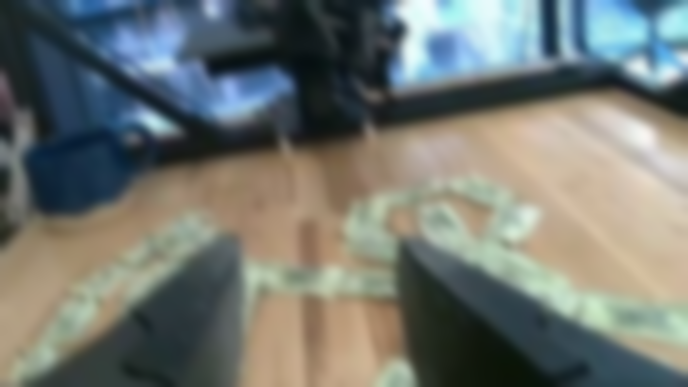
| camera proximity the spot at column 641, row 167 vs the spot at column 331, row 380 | spot at column 331, row 380 |
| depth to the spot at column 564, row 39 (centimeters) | 322.7 |
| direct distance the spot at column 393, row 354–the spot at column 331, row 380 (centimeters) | 4.2 |
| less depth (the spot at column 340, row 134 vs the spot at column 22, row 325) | spot at column 22, row 325 |
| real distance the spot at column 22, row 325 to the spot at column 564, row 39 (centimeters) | 323.2 |
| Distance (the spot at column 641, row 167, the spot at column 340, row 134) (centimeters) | 33.9 |
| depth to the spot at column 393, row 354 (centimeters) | 37.9 |
